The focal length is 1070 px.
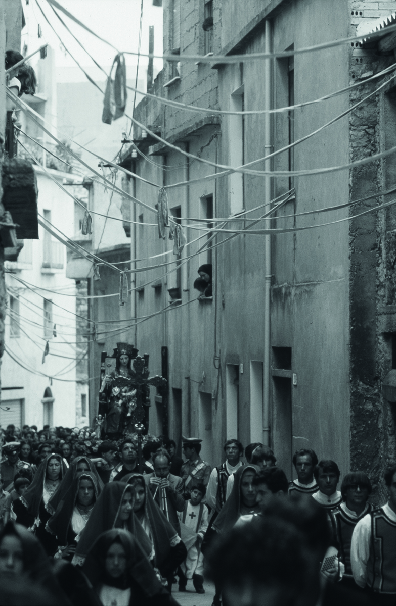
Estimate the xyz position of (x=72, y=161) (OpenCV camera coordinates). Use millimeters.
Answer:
(-4528, -5103, 38562)

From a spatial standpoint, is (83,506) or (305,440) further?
(305,440)

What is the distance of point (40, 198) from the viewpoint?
38.1m

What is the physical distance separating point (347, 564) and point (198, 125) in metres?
11.7

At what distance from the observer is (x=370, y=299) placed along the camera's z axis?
11.4 metres

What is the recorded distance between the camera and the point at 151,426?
930 inches

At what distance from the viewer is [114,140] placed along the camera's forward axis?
140ft

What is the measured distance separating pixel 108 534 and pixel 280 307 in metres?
8.85

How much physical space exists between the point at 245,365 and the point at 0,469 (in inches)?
230

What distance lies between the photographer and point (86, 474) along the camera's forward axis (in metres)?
9.10

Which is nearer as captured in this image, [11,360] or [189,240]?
[189,240]

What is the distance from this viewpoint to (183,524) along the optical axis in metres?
11.4

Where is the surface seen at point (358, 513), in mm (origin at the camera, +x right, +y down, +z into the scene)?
(1172, 1535, 7785)

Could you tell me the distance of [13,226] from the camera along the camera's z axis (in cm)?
666

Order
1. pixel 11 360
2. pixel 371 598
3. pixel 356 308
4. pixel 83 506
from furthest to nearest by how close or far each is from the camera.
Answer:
1. pixel 11 360
2. pixel 356 308
3. pixel 83 506
4. pixel 371 598

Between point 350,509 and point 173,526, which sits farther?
point 173,526

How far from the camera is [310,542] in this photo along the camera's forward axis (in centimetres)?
301

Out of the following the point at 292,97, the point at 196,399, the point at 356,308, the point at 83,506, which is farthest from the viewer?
the point at 196,399

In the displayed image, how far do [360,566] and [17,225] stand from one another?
10.1 feet

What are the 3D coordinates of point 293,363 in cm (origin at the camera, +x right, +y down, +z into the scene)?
(121, 77, 1348)

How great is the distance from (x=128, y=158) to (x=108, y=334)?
19.7 ft

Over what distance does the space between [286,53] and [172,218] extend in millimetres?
5583

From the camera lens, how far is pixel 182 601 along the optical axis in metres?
10.7
